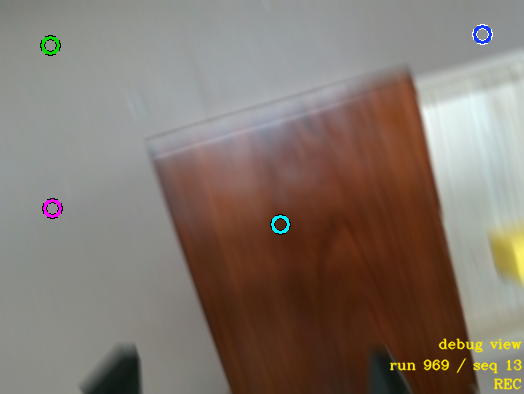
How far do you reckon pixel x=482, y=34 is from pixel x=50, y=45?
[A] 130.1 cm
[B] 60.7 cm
B

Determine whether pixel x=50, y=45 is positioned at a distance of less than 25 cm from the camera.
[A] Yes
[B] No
B

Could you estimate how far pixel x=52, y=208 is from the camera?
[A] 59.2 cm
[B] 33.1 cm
A

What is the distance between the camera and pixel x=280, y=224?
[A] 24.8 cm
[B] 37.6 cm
B

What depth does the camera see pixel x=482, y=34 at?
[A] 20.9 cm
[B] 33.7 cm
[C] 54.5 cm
C

